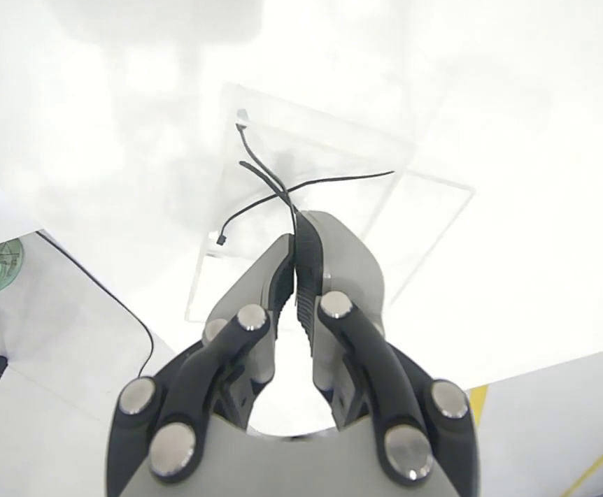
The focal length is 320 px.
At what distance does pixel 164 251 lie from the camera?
0.170 m

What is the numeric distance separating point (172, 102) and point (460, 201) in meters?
0.155

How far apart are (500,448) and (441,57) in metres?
3.296

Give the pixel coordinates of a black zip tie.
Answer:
(275,185)

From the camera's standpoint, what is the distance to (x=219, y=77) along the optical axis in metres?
0.119

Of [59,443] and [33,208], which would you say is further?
[59,443]

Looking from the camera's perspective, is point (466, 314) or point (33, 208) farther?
point (466, 314)

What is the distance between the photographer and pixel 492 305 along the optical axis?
0.240 m

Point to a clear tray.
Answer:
(429, 191)

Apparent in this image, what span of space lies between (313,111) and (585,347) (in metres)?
0.341

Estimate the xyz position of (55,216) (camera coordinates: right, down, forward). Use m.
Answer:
(-0.120, -0.016, 0.148)

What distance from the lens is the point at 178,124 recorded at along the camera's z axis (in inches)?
5.06

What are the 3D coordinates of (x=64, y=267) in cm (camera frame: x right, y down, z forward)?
(-74.3, 5.6, 95.8)

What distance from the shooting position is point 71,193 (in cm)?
14.2

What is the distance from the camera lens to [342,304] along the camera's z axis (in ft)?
0.280

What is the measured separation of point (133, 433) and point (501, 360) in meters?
0.321

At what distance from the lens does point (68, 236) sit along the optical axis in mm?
156

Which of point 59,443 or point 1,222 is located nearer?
point 1,222

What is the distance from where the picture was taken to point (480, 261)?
208 millimetres
